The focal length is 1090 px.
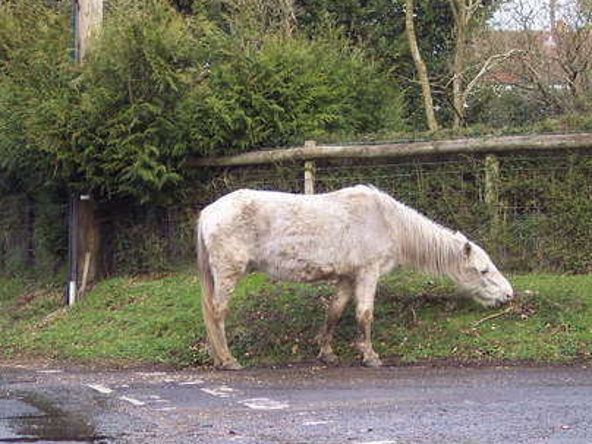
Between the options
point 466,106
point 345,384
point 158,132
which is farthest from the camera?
point 466,106

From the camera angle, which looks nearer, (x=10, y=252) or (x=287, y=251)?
(x=287, y=251)

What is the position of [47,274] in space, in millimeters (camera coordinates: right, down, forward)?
(-4551, 974, 20283)

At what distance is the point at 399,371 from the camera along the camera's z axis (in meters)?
12.1

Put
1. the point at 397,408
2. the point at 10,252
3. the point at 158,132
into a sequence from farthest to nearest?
the point at 10,252, the point at 158,132, the point at 397,408

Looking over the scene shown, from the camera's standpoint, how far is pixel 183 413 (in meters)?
9.63

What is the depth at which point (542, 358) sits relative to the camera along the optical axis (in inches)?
476

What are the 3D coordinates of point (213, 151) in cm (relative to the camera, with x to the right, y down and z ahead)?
(-131, -112, 1749)

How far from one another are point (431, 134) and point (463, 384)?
6.08 m

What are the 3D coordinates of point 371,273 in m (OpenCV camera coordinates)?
(0.91, 0.62, 13.13)

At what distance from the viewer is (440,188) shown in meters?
16.0

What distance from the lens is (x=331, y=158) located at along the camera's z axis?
55.0 feet

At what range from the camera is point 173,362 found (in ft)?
45.4

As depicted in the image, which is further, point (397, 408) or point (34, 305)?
point (34, 305)

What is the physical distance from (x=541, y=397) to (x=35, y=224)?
12.8m

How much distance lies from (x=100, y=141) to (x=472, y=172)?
582 centimetres

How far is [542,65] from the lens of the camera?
88.6 feet

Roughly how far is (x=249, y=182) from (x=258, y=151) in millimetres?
533

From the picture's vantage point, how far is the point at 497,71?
29694 millimetres

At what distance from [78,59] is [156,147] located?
2.13 m

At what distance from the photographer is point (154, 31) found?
17079mm

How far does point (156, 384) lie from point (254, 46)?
7695mm

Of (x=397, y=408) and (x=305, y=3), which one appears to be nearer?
(x=397, y=408)
